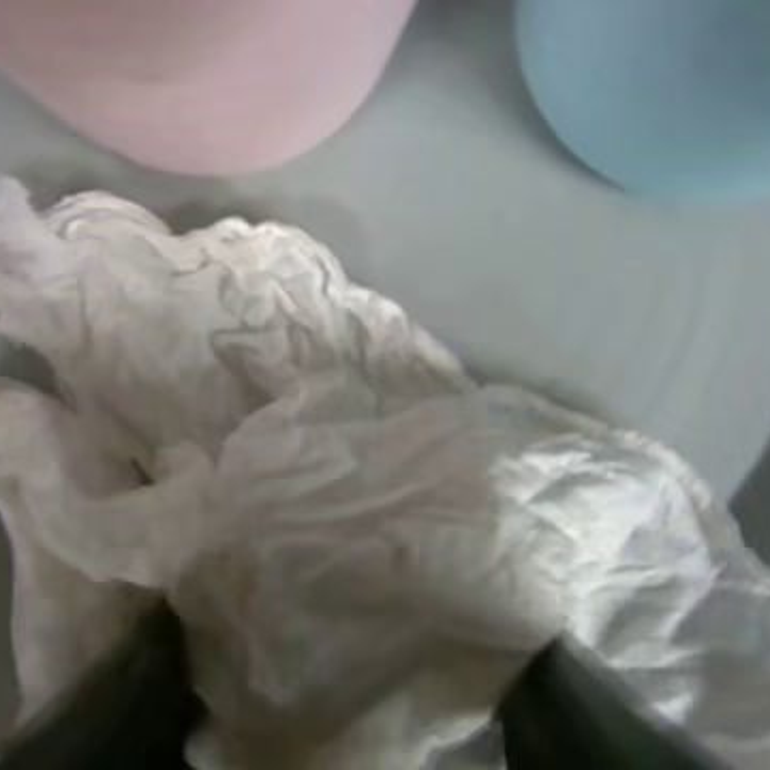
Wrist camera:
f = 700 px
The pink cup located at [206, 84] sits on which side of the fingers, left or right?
left

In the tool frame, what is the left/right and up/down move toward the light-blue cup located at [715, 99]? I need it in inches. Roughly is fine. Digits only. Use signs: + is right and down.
2, -3

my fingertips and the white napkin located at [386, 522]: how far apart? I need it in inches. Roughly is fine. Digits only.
1

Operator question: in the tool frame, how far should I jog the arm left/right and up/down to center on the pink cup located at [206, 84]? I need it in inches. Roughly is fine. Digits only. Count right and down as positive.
-1, -3

